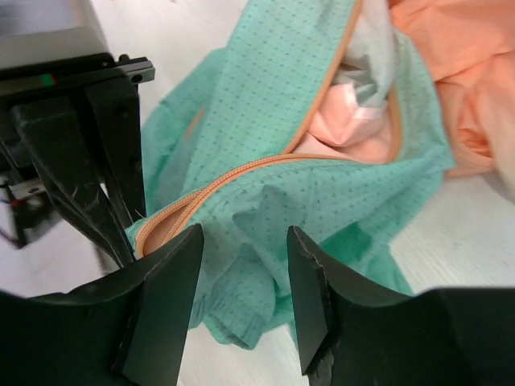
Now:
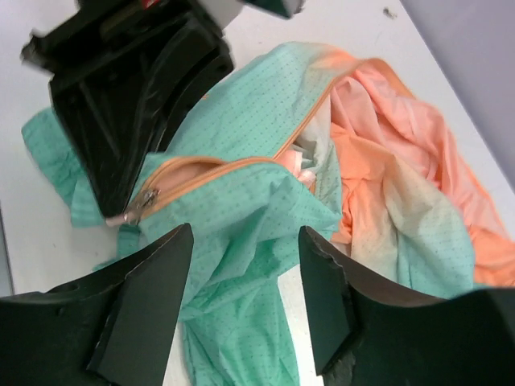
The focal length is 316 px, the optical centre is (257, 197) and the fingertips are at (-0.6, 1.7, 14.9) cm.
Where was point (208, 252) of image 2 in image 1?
[250, 273]
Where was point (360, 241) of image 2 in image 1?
[512, 161]
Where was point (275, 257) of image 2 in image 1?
[364, 232]
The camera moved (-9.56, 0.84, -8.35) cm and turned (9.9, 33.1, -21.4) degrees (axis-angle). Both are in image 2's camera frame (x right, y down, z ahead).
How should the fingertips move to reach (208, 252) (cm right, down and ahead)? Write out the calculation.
In image 1: (250, 273)
Lens distortion: small
Corrected for the turn = (250, 273) rotated by (-9.9, -33.1, 21.4) degrees = (-16, 309)
Shift in x = -16 - 208 = -224 px
Pixels from centre = -16 - 257 = -273 px
Depth = (focal length * move right - pixels from centre * move ahead) / shift = (316 * (-9.56) - (-273) * (-8.35)) / (-224) = (-3020.96 - 2279.55) / (-224) = -5300.51 / (-224) = 23.7 cm
Right of the camera = (x - centre x) * depth / focal length = (208 - 257) * 23.7 / 316 = -3.7 cm
Down from the camera = (y - centre y) * depth / focal length = (252 - 197) * 23.7 / 316 = 4.1 cm
From the fingertips = (right, down, depth) - fingertips = (-3.7, 4.1, 23.7) - (-0.6, 1.7, 14.9) = (-3.1, 2.4, 8.8) cm
Would closing now pinch that exact spot? no
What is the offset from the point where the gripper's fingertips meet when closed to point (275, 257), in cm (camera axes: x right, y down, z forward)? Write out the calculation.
In image 1: (364, 232)
Lens distortion: small
Corrected for the turn = (364, 232) rotated by (-9.9, -33.1, 21.4) degrees = (148, 292)
Shift in x = 148 - 275 = -127 px
Pixels from centre = 148 - 257 = -109 px
Depth = (focal length * move right - pixels from centre * move ahead) / shift = (316 * (-9.56) - (-109) * (-8.35)) / (-127) = (-3020.96 - 910.15) / (-127) = -3931.11 / (-127) = 31.0 cm
Right of the camera = (x - centre x) * depth / focal length = (275 - 257) * 31.0 / 316 = 1.8 cm
Down from the camera = (y - centre y) * depth / focal length = (257 - 197) * 31.0 / 316 = 5.9 cm
From the fingertips = (right, down, depth) - fingertips = (1.8, 5.9, 31.0) - (-0.6, 1.7, 14.9) = (2.4, 4.2, 16.1) cm
Would closing now pinch that exact spot? no
